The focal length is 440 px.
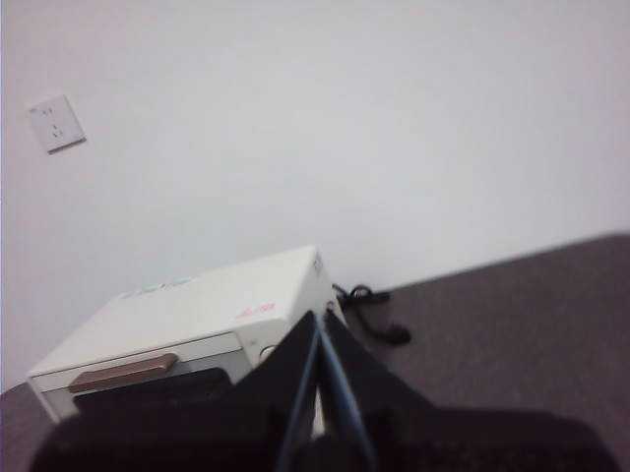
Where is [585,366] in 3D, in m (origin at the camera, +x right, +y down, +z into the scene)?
(0.323, 0.163, 0.549)

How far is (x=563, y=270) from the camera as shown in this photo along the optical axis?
765 millimetres

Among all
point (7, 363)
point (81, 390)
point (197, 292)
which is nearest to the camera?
point (81, 390)

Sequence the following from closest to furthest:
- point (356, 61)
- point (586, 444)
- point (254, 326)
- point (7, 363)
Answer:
point (586, 444) < point (254, 326) < point (356, 61) < point (7, 363)

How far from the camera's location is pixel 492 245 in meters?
0.867

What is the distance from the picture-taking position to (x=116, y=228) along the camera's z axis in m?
0.903

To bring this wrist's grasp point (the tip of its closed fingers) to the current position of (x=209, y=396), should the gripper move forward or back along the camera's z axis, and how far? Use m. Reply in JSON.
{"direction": "forward", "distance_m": 0.383}

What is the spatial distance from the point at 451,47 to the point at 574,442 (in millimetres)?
807

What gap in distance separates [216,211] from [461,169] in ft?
1.567

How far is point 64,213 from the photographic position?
899 millimetres

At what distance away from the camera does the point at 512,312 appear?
2.299 ft

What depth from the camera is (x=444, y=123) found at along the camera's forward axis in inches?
31.47

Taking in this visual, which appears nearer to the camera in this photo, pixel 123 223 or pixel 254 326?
pixel 254 326

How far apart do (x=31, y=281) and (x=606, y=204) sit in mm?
1165

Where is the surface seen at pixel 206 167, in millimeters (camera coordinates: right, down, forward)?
(-224, -128, 852)

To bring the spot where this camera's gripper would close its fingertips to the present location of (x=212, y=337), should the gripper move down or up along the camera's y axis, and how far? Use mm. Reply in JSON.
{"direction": "down", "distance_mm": 91}

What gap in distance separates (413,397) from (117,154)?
891 millimetres

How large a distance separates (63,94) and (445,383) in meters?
0.821

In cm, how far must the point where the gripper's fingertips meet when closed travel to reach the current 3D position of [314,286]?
47.1

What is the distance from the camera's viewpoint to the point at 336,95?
79.6cm

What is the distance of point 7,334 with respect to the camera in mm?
1003

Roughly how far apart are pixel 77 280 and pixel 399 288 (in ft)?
2.223

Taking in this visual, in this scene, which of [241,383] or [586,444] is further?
[241,383]

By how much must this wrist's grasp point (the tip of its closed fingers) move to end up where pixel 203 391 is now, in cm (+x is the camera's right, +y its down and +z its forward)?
(-14.0, 15.9, 38.9)

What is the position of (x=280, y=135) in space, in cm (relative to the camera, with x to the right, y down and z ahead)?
(-8.0, -18.5, 82.4)

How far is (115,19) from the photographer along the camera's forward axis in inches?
30.57

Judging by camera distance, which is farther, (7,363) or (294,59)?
(7,363)
